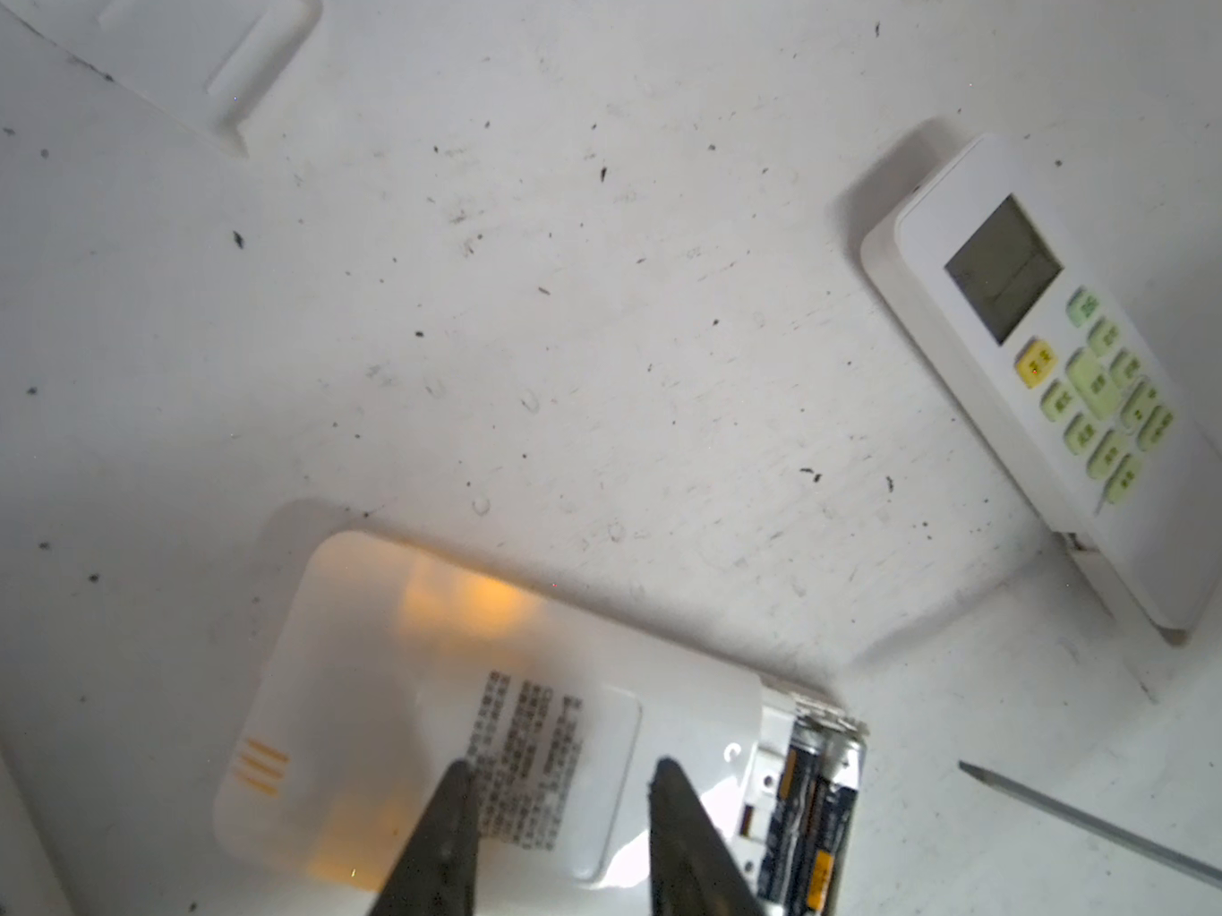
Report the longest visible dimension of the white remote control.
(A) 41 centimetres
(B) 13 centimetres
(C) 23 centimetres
(B)
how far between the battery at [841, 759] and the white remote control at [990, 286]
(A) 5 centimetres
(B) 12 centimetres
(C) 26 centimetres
(B)
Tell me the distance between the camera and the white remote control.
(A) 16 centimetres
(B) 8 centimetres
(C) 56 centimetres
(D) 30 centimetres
(A)
